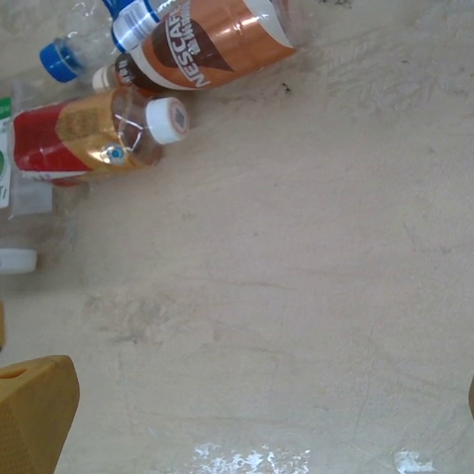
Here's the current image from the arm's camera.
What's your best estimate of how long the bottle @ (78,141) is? I'd put the bottle @ (78,141) at 12.9 cm.
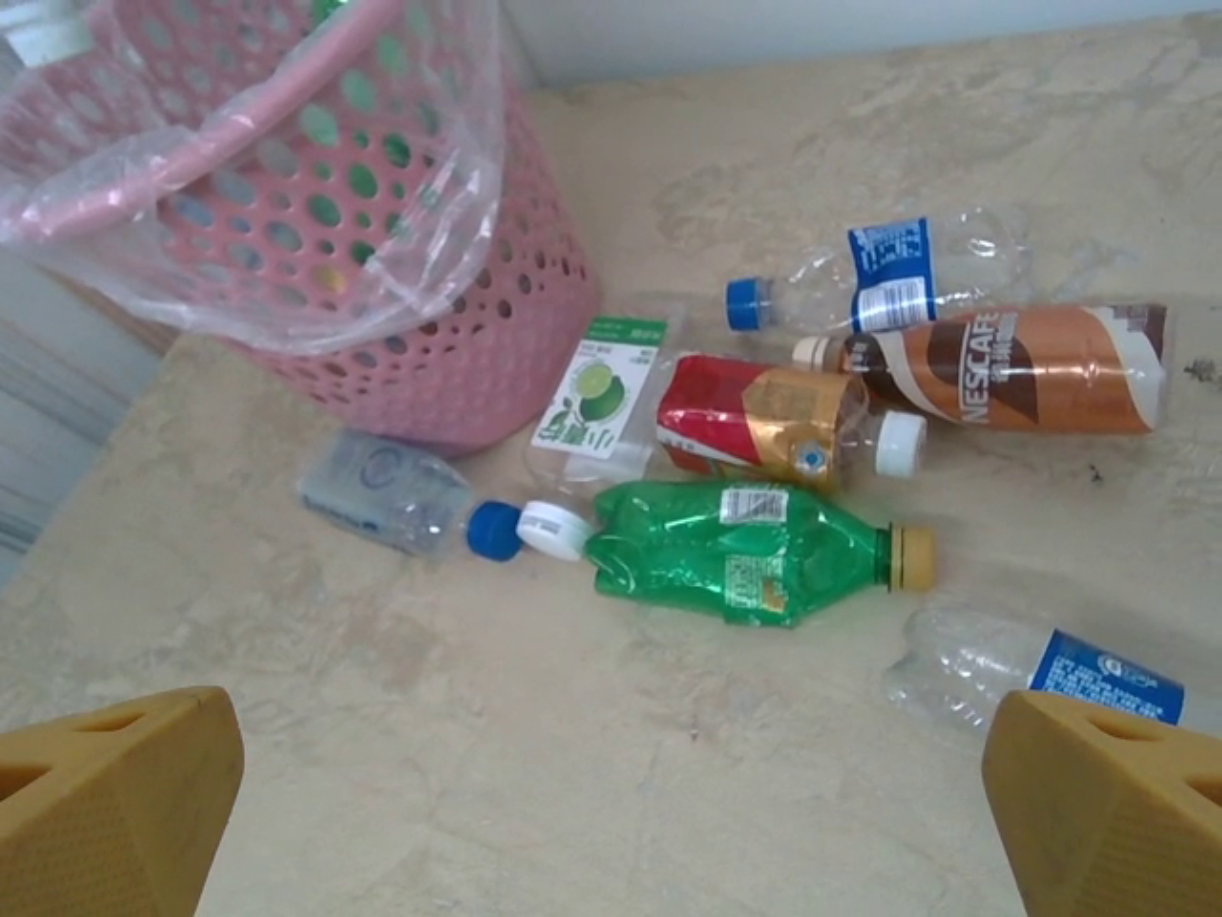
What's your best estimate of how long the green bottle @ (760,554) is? I'd put the green bottle @ (760,554) at 15.6 cm.
